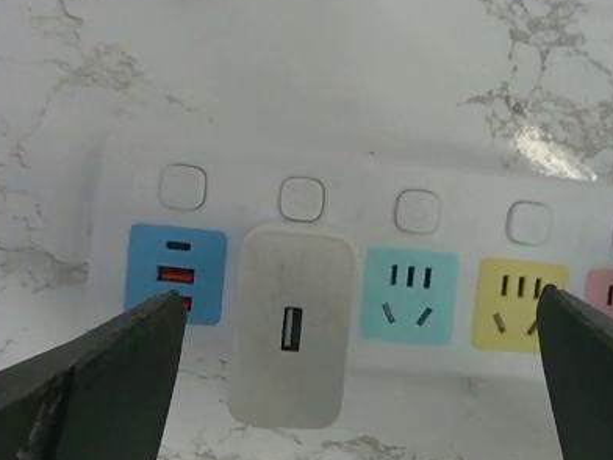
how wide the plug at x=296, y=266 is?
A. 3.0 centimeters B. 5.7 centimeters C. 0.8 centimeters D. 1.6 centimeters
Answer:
A
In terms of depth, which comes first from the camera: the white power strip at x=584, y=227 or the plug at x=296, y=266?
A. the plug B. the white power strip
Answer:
A
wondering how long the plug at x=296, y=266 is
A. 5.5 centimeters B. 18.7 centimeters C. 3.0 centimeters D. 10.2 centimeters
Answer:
A
